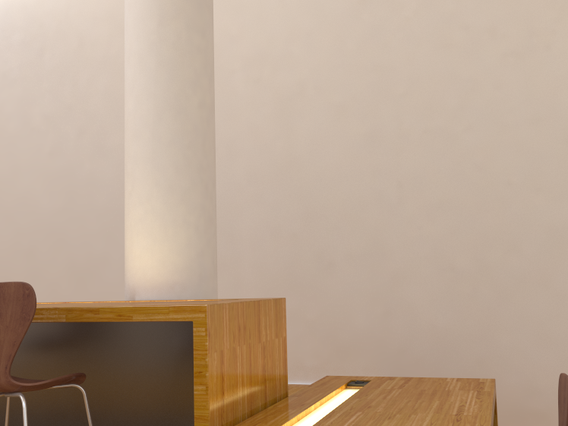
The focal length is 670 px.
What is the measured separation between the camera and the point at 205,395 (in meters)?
1.98

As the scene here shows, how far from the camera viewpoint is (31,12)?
5.46 m

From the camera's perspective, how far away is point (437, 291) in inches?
168

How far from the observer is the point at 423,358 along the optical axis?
4256 millimetres

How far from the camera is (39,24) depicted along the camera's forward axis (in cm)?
543

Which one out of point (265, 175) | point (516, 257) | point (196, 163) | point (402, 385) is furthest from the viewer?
point (265, 175)

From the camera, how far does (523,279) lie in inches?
162

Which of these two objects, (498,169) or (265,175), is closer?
(498,169)

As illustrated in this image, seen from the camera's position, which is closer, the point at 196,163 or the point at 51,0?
the point at 196,163

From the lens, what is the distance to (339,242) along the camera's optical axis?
449cm

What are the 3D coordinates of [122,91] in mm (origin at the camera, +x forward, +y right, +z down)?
(5126, -1230, -926)

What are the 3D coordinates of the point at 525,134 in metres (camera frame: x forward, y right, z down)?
(4.19, 1.50, -0.49)

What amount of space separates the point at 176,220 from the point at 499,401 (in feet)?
7.80

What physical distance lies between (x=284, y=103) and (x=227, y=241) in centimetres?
104

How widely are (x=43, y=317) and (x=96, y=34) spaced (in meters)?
3.59

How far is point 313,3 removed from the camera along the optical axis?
15.4 feet

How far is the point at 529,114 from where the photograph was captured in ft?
13.8

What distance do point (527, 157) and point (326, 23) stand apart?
163 cm

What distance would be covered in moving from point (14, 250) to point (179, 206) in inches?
113

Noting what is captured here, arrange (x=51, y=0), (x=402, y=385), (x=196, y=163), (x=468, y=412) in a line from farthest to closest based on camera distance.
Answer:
(x=51, y=0), (x=196, y=163), (x=402, y=385), (x=468, y=412)

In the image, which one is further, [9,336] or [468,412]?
[468,412]

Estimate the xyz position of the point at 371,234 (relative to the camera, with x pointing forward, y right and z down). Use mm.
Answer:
(4429, 576, 140)

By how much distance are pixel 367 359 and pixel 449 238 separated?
94 centimetres
